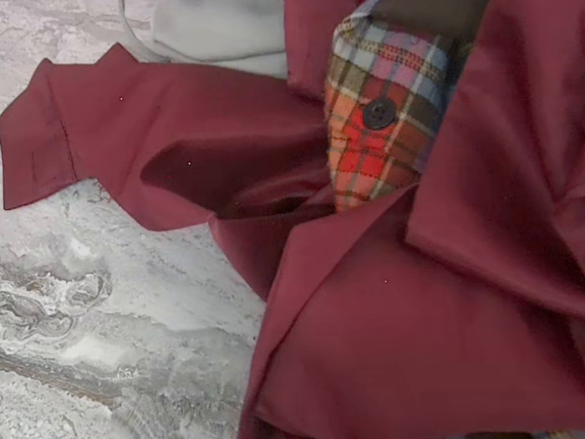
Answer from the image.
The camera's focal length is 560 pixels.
| which farther the spot at <490, 395> vs the spot at <390, 147> | spot at <390, 147> |
| the spot at <564, 431> ↔ the spot at <422, 76> distance (centimeters) | 13.0 |
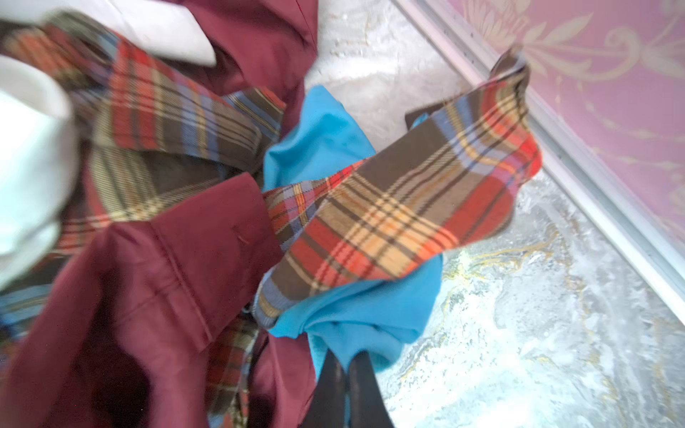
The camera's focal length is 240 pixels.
| which farther the spot at <498, 333> vs the spot at <77, 118> | spot at <498, 333> |
| the spot at <349, 388> ↔ the spot at <103, 196> distance (centimeters) | 14.6 |
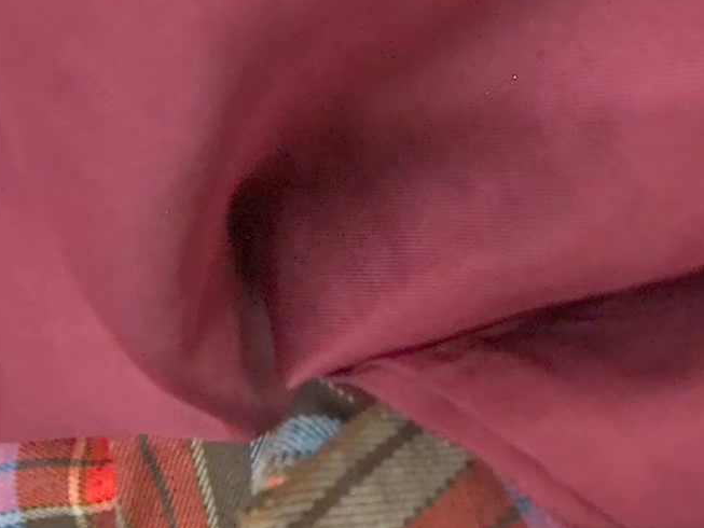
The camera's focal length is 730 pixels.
| the spot at <332, 287> ↔ the spot at <413, 181> distance (centimeters) | 2.0 |
